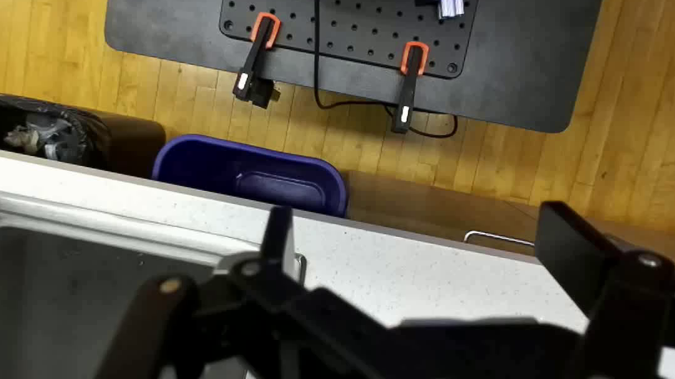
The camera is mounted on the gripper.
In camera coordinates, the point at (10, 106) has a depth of 846 mm.
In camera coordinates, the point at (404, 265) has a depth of 529 mm.
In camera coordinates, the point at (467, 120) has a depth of 1331 mm.
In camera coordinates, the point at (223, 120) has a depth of 1353 mm.
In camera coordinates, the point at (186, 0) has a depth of 559 mm.
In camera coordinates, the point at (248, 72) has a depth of 546 mm.
